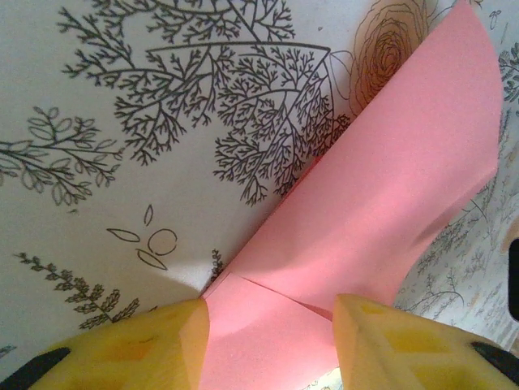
shift to point the fingers at the sheet located at x=380, y=187:
4.0 centimeters to the right, then 2.6 centimeters up.
tool tip to the sheet located at x=380, y=187 along axis:
3.3 centimeters.
